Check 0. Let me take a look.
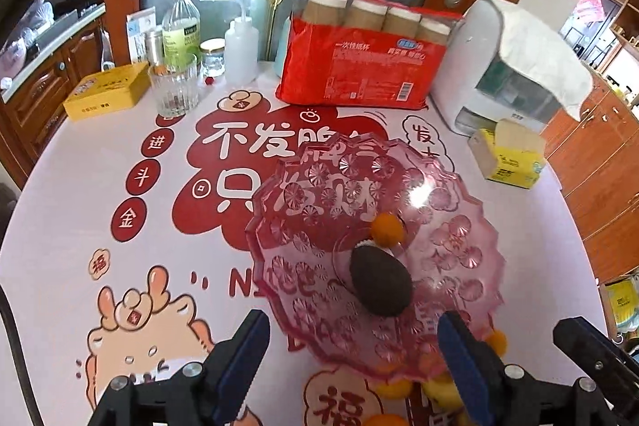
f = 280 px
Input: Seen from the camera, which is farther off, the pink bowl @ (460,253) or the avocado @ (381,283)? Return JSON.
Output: {"value": "pink bowl"}
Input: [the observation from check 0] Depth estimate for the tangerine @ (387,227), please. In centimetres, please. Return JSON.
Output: {"value_cm": 31.5}
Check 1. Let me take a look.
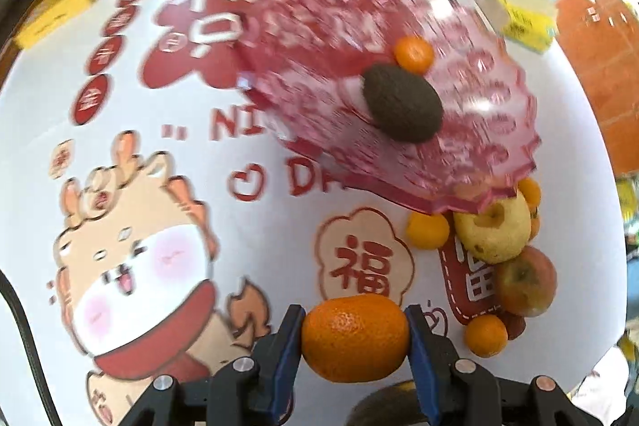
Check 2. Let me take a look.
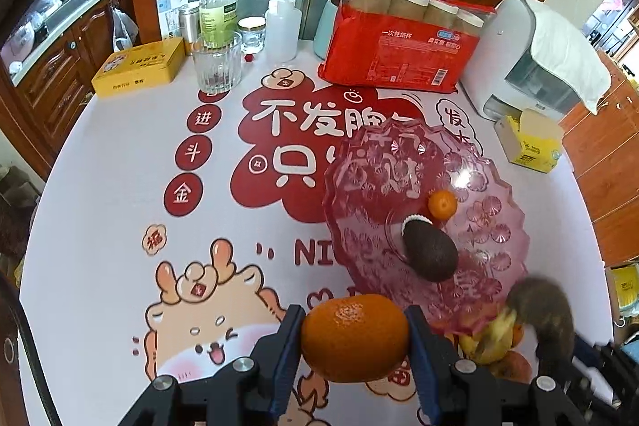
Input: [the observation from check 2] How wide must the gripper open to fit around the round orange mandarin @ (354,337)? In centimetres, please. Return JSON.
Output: {"value_cm": 4.2}
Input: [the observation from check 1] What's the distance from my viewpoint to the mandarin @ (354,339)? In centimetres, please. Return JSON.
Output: {"value_cm": 9.4}
